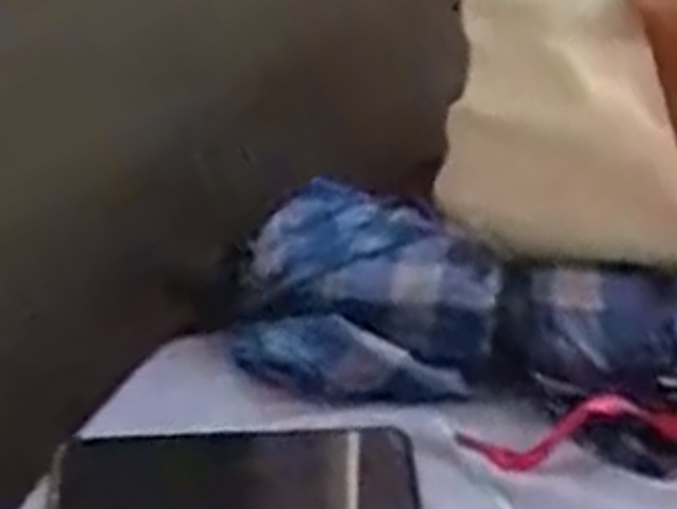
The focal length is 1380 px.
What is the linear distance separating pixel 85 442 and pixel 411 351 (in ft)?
0.517

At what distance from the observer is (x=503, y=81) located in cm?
61.8

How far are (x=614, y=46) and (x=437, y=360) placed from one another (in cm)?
16.3

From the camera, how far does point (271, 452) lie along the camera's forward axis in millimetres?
639

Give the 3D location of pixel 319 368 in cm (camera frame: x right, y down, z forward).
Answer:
(-0.9, 5.3, 64.6)

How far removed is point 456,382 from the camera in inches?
25.18

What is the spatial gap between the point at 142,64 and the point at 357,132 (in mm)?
182

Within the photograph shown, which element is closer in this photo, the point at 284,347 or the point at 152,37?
the point at 284,347

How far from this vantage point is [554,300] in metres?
0.637

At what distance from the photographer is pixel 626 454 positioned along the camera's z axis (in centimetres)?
63.4

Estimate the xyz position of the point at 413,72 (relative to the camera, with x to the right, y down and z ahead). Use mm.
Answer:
(52, -126, 954)

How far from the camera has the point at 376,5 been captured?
2.924ft

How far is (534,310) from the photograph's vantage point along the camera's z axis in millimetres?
636

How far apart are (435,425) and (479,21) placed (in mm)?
185

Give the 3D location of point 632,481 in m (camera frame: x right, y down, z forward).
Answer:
(0.133, 0.102, 0.634)

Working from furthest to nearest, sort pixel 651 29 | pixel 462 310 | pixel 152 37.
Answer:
pixel 152 37 → pixel 462 310 → pixel 651 29

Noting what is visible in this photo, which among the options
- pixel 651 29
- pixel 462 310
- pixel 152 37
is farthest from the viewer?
pixel 152 37

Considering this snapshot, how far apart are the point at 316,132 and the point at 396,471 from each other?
15.26 inches

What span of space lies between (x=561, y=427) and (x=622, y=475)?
0.035 meters

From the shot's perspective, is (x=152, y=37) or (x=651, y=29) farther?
(x=152, y=37)

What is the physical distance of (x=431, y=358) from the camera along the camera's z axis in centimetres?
64.0

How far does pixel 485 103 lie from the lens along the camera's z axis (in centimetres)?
63.0

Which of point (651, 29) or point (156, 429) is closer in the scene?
point (651, 29)
